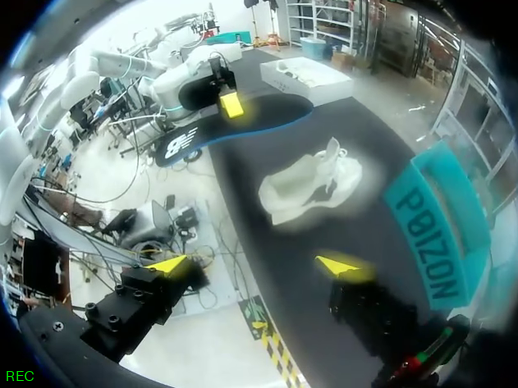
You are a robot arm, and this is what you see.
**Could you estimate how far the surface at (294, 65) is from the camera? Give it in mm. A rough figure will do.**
715 millimeters

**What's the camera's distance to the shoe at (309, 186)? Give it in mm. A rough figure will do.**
341 millimeters

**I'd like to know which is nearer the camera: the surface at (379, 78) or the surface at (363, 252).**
the surface at (363, 252)

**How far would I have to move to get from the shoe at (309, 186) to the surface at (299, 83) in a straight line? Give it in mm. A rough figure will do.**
475 millimeters

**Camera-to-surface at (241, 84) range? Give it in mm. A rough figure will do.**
789 millimeters

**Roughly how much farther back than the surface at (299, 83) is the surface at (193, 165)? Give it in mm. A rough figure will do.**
977 millimeters

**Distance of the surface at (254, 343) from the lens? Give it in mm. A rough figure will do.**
787 millimeters

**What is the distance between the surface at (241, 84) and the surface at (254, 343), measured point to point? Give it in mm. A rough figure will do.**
1518 millimeters

